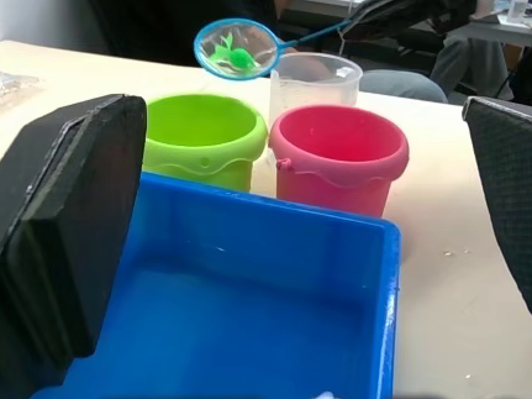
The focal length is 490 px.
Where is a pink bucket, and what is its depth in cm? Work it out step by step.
Location: (347, 143)
Edge pixels: (269, 144), (404, 169)
Apparent span = sqrt((404 - 269)^2 + (169 - 144)^2) = 137 px
True span: about 10.5 cm
Distance = focal length * true span / apparent span = 490 * 10.5 / 137 = 37.6 cm
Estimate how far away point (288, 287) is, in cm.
33.8
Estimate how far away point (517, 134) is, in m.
0.08
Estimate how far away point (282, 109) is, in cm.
43.8
